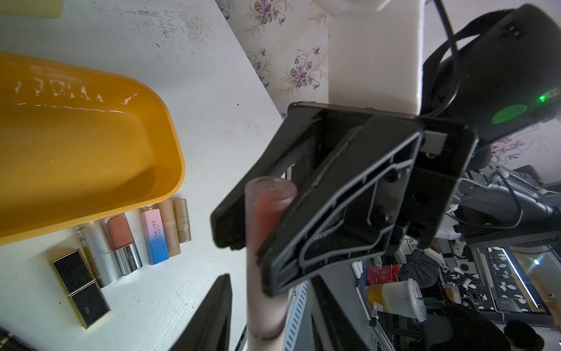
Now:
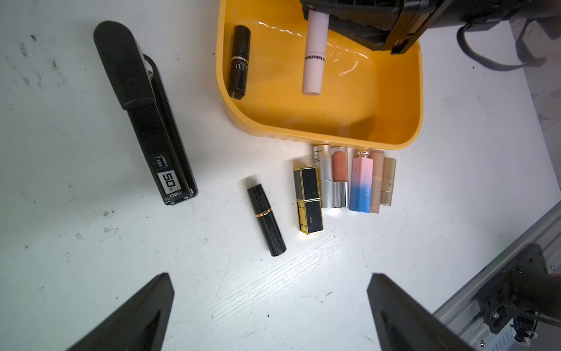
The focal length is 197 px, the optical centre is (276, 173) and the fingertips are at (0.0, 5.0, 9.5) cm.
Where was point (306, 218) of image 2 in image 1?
[79, 312]
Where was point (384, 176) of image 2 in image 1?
[177, 217]
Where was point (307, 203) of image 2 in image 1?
[75, 296]
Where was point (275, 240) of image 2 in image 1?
out of view
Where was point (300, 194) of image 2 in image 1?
[64, 288]
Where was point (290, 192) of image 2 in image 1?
[52, 291]
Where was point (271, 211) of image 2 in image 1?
[11, 338]
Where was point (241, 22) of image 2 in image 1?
out of view
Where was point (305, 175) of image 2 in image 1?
[61, 267]
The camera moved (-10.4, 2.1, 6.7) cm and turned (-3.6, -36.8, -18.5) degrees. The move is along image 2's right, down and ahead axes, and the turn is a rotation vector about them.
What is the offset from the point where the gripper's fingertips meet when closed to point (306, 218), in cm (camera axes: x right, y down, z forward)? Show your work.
In image 1: (79, 312)
Lens distortion: small
Without the rotation = (79, 312) rotated by (3.6, 36.8, 18.5) degrees = (230, 225)
Shift in x = 230 - 306 = -76 px
Pixels from centre = 230 - 276 = -46 px
Depth = (focal length * move right - pixels from centre * move ahead) / shift = (197 * (-10.4) - (-46) * 6.7) / (-76) = (-2048.8 - (-308.2)) / (-76) = -1740.6 / (-76) = 22.9 cm
Right of the camera ≈ 3.4 cm
Down from the camera ≈ 5.0 cm
From the fingertips = (right, down, depth) - fingertips = (3.4, 5.0, 22.9) - (0.0, 5.0, 9.5) = (3.4, 0.0, 13.4) cm
Between the fingers? no
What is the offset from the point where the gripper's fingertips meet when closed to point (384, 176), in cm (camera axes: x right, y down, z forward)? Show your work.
In image 1: (177, 217)
Lens distortion: small
Without the rotation = (177, 217) rotated by (3.6, 36.8, 18.5) degrees = (304, 190)
Shift in x = 304 - 384 = -80 px
Pixels from centre = 304 - 276 = 28 px
Depth = (focal length * move right - pixels from centre * move ahead) / shift = (197 * (-10.4) - 28 * 6.7) / (-80) = (-2048.8 - 187.6) / (-80) = -2236.4 / (-80) = 28.0 cm
Right of the camera = (x - centre x) * depth / focal length = (384 - 276) * 28.0 / 197 = 15.4 cm
Down from the camera = (y - centre y) * depth / focal length = (176 - 173) * 28.0 / 197 = 0.4 cm
From the fingertips = (right, down, depth) - fingertips = (15.4, 0.4, 28.0) - (0.0, 5.0, 9.5) = (15.4, -4.6, 18.5) cm
Between the fingers? no
